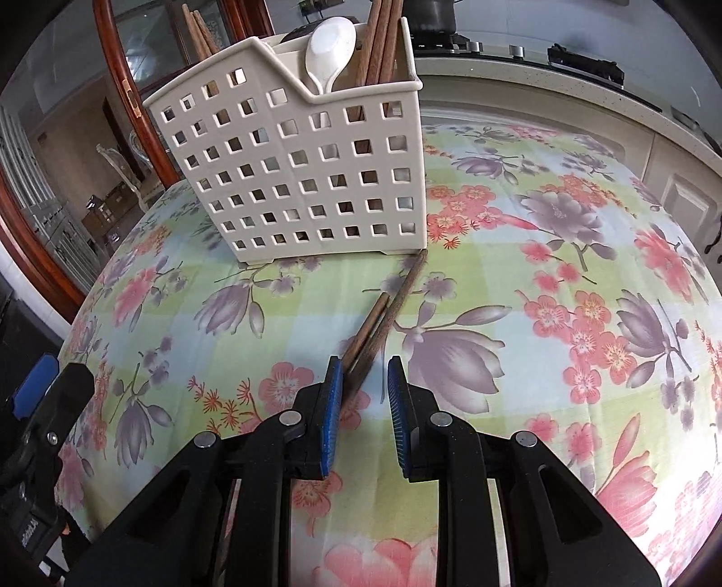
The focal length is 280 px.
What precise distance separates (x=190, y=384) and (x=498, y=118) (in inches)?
26.09

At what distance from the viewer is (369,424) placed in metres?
0.12

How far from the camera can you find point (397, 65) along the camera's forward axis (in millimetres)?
124

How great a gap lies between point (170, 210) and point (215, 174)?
0.32 meters

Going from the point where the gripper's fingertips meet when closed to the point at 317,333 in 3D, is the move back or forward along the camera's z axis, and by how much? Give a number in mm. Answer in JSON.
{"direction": "forward", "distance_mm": 27}

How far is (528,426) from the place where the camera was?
102mm

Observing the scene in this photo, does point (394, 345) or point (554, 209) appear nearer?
point (394, 345)

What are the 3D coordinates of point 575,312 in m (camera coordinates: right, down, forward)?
(0.126, 0.008, 0.130)

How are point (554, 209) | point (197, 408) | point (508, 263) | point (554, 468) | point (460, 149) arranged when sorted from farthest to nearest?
1. point (460, 149)
2. point (554, 209)
3. point (508, 263)
4. point (197, 408)
5. point (554, 468)

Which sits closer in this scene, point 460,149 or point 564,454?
point 564,454

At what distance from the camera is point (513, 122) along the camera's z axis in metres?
0.43

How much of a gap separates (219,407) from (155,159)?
1.34 m

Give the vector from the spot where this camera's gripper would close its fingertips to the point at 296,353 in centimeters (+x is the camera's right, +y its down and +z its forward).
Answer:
(-3.8, -0.6, 2.2)

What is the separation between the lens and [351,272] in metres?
0.18

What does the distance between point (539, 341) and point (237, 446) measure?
145mm

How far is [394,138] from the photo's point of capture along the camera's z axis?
11.9cm

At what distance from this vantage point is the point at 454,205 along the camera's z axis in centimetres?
20.9

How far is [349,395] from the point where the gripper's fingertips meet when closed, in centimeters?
1.3

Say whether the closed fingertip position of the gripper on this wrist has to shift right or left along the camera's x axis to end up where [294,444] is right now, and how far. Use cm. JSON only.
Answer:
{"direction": "left", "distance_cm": 2.1}

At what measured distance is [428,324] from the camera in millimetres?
147

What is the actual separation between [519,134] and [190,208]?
48.1cm

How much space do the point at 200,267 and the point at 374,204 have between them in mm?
175

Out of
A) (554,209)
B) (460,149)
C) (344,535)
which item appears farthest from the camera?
(460,149)

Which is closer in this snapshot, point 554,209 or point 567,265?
point 567,265

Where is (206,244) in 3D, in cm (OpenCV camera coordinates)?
(-16.0, -5.6, 24.9)

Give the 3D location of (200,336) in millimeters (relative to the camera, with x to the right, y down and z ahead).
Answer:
(-115, 27, 173)

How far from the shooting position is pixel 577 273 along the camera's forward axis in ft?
0.48
